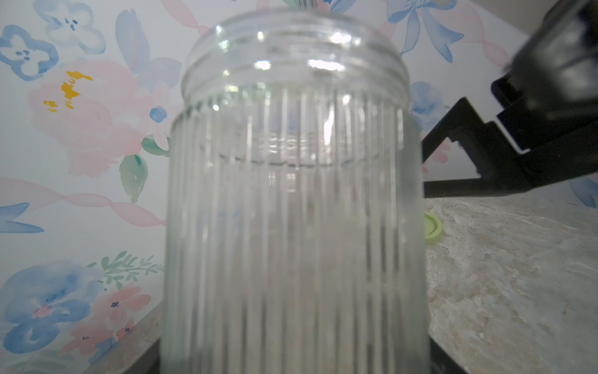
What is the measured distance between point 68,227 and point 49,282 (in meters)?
0.094

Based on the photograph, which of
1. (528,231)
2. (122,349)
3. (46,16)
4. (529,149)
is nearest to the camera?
(529,149)

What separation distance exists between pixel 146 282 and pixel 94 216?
17.6cm

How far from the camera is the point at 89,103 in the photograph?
13.68 inches

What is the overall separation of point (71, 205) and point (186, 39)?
35.6 centimetres

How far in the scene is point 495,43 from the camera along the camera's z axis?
1.307 feet

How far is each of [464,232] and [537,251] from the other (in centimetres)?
10.0

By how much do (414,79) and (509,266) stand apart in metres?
0.418

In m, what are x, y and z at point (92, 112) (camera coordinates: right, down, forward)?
(-0.342, -0.124, 0.352)

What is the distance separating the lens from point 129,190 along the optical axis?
0.414 meters

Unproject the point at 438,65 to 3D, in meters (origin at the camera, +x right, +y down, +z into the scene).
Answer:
(0.325, -0.264, 0.472)

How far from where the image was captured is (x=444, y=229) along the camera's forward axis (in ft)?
1.419

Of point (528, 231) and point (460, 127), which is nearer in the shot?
point (460, 127)

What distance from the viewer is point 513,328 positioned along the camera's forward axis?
0.967 feet

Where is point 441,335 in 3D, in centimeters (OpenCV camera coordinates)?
(21.7, 20.0, 30.8)

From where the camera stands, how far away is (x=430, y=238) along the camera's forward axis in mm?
417

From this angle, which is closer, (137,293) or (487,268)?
(487,268)

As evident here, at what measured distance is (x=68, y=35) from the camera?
1.041 ft

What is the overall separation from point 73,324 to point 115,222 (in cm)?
19.2

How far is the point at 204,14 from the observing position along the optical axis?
433 mm

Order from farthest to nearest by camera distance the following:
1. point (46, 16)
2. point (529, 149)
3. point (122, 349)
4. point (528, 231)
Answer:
point (122, 349), point (528, 231), point (46, 16), point (529, 149)

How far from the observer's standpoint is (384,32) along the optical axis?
507 mm

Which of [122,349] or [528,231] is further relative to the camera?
[122,349]
